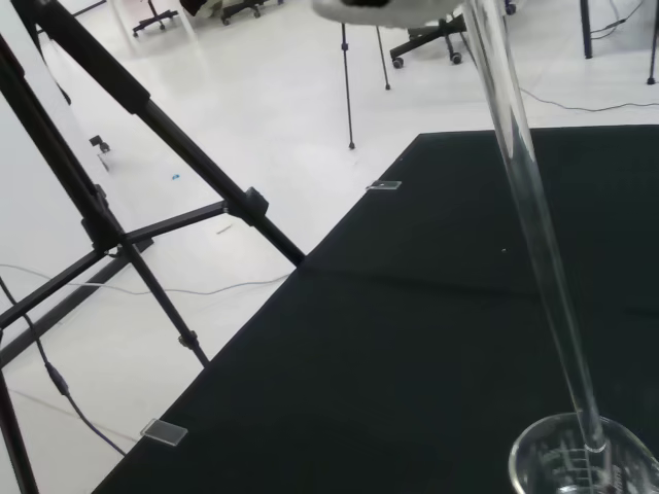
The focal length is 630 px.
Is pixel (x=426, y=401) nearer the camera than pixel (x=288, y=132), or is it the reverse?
Pixel (x=426, y=401).
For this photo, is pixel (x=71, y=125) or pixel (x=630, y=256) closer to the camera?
Pixel (x=630, y=256).
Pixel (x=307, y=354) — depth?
23.5 inches.
